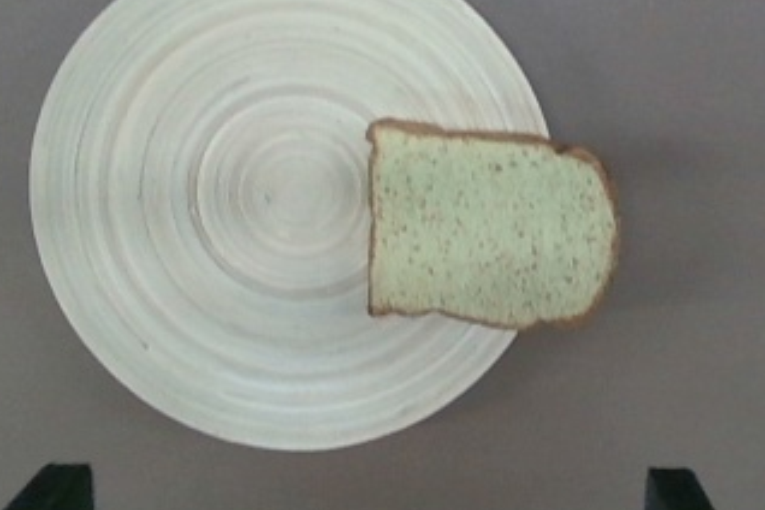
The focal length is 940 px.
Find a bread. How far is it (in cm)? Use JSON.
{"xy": [491, 224], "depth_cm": 51.6}
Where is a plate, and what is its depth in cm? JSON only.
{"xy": [198, 157], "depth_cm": 54.4}
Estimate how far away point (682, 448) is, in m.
0.596
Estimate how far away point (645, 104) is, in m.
0.558
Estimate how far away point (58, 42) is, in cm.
54.7
